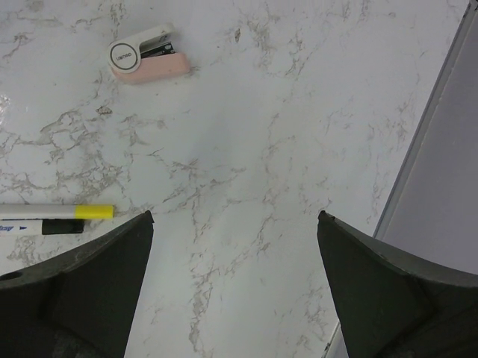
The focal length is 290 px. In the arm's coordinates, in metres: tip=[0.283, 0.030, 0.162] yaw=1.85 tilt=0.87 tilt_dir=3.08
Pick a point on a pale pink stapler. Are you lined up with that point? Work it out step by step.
Pale pink stapler: at (143, 57)
Where the gripper would land if lowered vertically: (179, 192)
Error right in the image ≈ -0.033 m
Error up in the image ≈ 0.119 m
Image right, in the arm's axes = (cos(yaw), sin(yaw)) = (cos(1.85), sin(1.85)) = (-0.276, 0.961)
Image up, in the arm's axes = (-sin(yaw), cos(yaw)) = (-0.961, -0.276)
Move = error right × image right + error up × image up = -0.033 × (-0.276, 0.961) + 0.119 × (-0.961, -0.276) = (-0.105, -0.065) m
Goal = tip + move = (0.283, 0.030) + (-0.105, -0.065) = (0.178, -0.035) m
Length of the move = √((-0.105)² + (-0.065)²) = 0.123 m
Lined up (within 0.02 m)? 0.123 ≥ 0.02, so no
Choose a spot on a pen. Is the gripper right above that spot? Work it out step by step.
Pen: at (10, 212)
Where the gripper would land if lowered vertically: (179, 192)
Error right in the image ≈ -0.138 m
Error up in the image ≈ -0.009 m
Image right, in the arm's axes = (cos(yaw), sin(yaw)) = (cos(1.85), sin(1.85)) = (-0.276, 0.961)
Image up, in the arm's axes = (-sin(yaw), cos(yaw)) = (-0.961, -0.276)
Move = error right × image right + error up × image up = -0.138 × (-0.276, 0.961) + (-0.009) × (-0.961, -0.276) = (0.047, -0.130) m
Goal = tip + move = (0.283, 0.030) + (0.047, -0.130) = (0.330, -0.100) m
Length of the move = √(0.047² + (-0.130)²) = 0.138 m
Lined up (within 0.02 m)? 0.138 ≥ 0.02, so no
